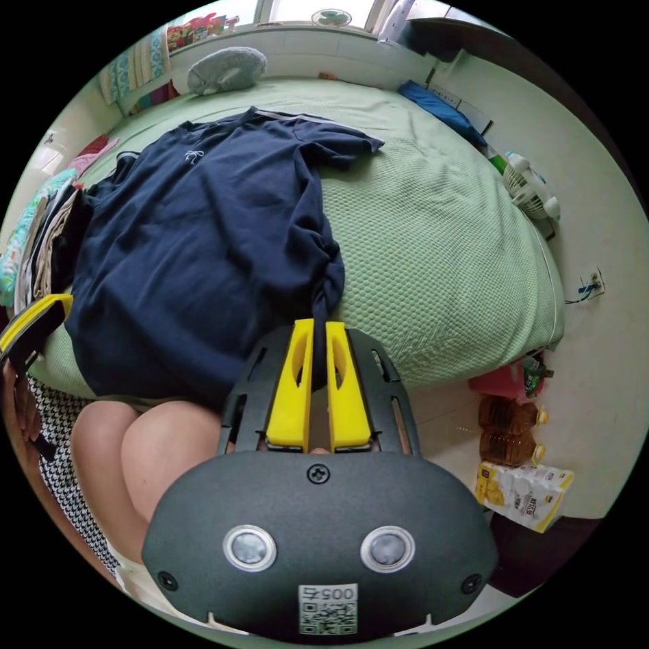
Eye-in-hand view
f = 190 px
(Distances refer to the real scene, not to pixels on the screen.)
(1) Point x=491, y=282 to point x=374, y=320, how far? Tell me briefly.
Solution: About 0.275 m.
(2) Point x=398, y=261 to point x=233, y=228, how far? Tell me briefly.
Solution: About 0.226 m.
(3) Point x=311, y=255 to point x=424, y=282, how far? Tell me briefly.
Solution: About 0.159 m.
(4) Let me know the depth of point x=311, y=255. Answer in a sentence.
Solution: The camera is 0.201 m from point x=311, y=255.
(5) whether point x=311, y=194 is farther from the viewer than point x=491, y=282
Solution: no
(6) Camera-to-point x=233, y=228 range? Answer in a sentence.
Solution: It's about 0.222 m away.
(7) How much distance separates the camera from point x=374, y=320? Tell me briefly.
Solution: Around 0.221 m.
